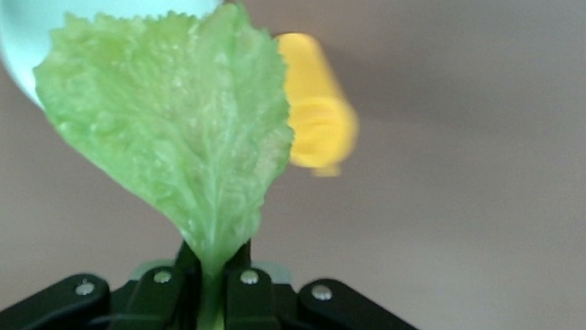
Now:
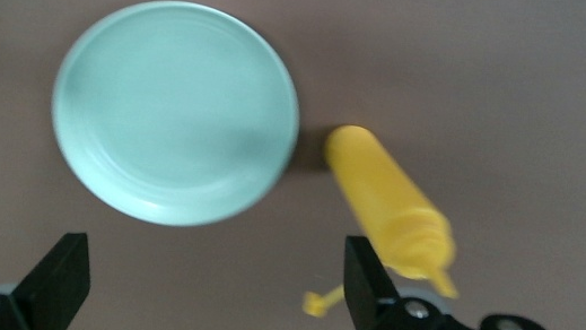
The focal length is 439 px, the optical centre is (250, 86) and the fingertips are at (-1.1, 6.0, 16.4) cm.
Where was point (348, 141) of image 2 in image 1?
[285, 44]
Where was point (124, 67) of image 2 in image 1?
out of view
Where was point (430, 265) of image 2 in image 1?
[323, 153]
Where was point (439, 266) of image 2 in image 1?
[333, 155]
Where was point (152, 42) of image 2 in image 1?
out of view
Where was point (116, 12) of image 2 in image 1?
out of view
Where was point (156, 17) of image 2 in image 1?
out of view
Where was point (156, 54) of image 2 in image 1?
out of view
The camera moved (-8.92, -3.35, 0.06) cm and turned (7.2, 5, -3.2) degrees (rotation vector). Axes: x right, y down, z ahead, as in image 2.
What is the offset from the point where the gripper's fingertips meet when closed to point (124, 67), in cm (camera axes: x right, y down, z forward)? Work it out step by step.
Same point in image 1: out of view, so can't triangulate
Depth by eye ≈ 36.6 cm
Right of the camera = (x - centre x) * depth / focal length = (124 - 250) * 36.6 / 439 = -10.5 cm
Down from the camera = (y - centre y) * depth / focal length = (67 - 86) * 36.6 / 439 = -1.6 cm
Offset = (right, down, depth) - fingertips = (-10.5, -1.6, 36.6) - (-1.1, 6.0, 16.4) = (-9.4, -7.6, 20.2) cm
Would closing now pinch that exact spot? no
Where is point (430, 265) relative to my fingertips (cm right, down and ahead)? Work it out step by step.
Same point in image 1: (323, 153)
Lens distortion: small
Without the rotation = (323, 153) rotated by (-7.2, -5, 3.2) degrees = (280, 213)
Shift in x = 280 - 430 = -150 px
Pixels from centre = 280 - 250 = 30 px
Depth = (focal length * move right - pixels from centre * move ahead) / shift = (439 * (-8.92) - 30 * 0.06) / (-150) = (-3915.88 - 1.8) / (-150) = -3917.68 / (-150) = 26.1 cm
Right of the camera ≈ 10.9 cm
Down from the camera ≈ 10.7 cm
Offset = (right, down, depth) - fingertips = (10.9, 10.7, 26.1) - (-1.1, 6.0, 16.4) = (12.0, 4.7, 9.7) cm
Would closing now pinch that exact spot? no
